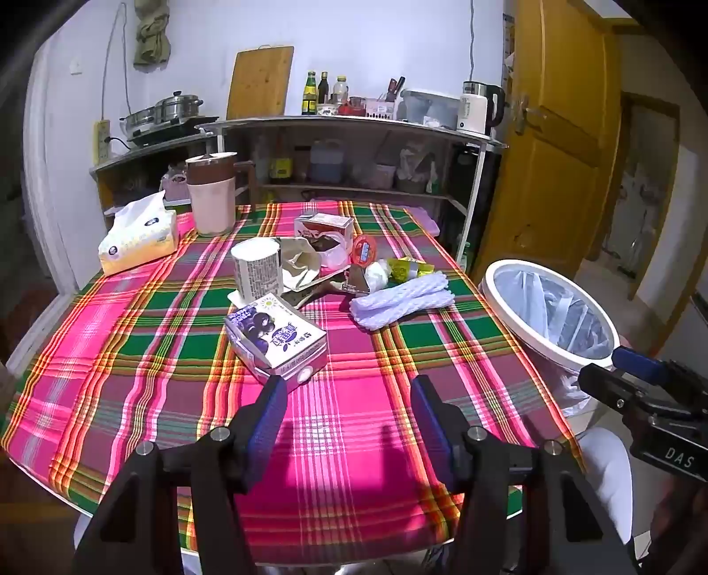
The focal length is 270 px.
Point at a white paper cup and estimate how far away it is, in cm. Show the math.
Position in the image: (258, 271)
Edge pixels: (234, 273), (281, 265)
Apparent span = √((281 − 234)² + (273 − 265)²) = 48 px
True span ≈ 4.6 cm
Depth = focal length × true span ÷ apparent span = 270 × 4.6 ÷ 48 = 25.9 cm
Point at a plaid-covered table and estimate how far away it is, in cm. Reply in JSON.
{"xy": [354, 434], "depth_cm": 17.1}
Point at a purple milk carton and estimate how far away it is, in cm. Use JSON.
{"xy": [277, 343], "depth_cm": 18.4}
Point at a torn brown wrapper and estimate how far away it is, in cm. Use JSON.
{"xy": [301, 265], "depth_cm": 30.2}
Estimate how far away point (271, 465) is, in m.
0.146
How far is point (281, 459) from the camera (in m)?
0.151
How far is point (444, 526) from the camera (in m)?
0.117
